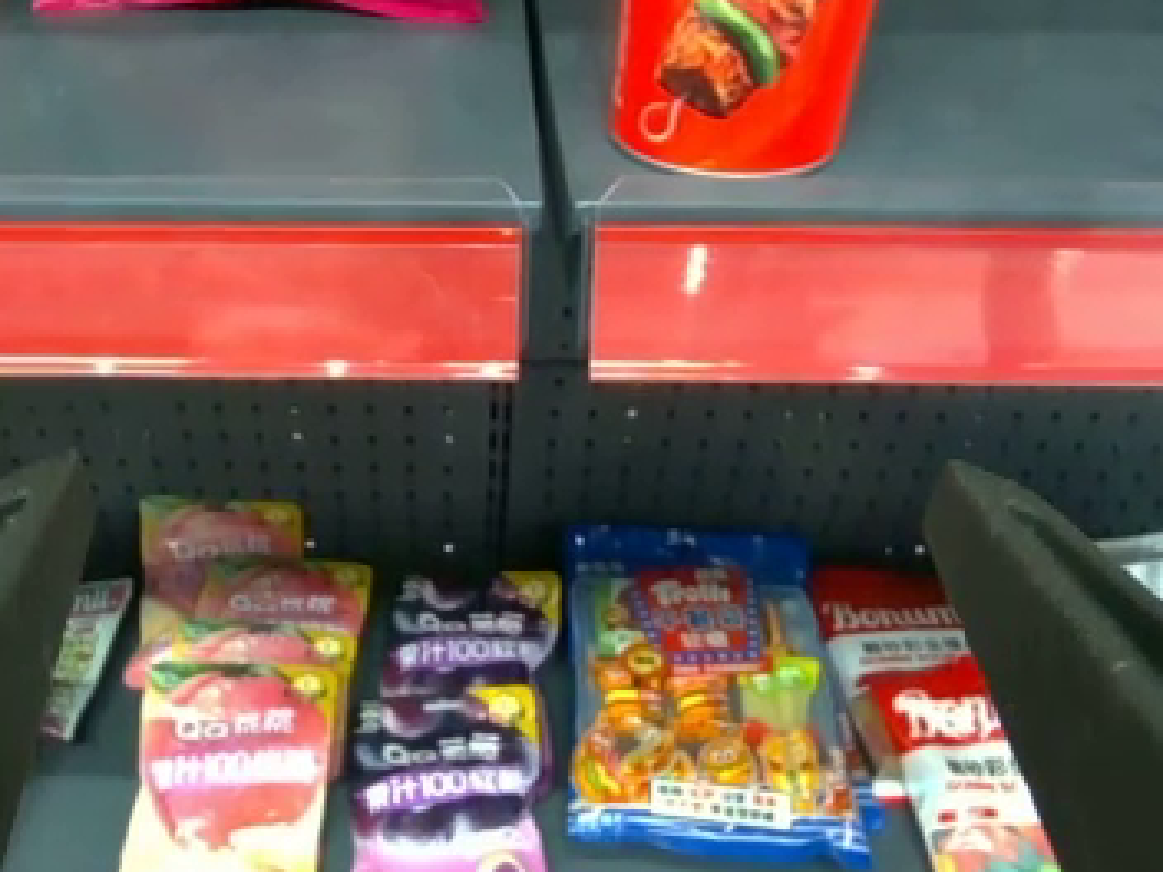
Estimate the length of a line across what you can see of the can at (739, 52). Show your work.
Physical size ≈ 6.3 cm
Edge pixels: (619, 52), (860, 52)
Size in the image = 860 - 619 = 241 px
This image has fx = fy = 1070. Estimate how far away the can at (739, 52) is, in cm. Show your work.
Distance from the camera = focal length * physical size / size in the image = 1070 * 6.3 / 241 = 28.0 cm
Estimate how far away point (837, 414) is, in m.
0.672
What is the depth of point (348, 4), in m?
0.397
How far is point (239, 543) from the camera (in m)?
0.736
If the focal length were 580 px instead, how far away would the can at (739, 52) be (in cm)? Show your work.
Distance from the camera = focal length * physical size / size in the image = 580 * 6.3 / 241 = 15.2 cm
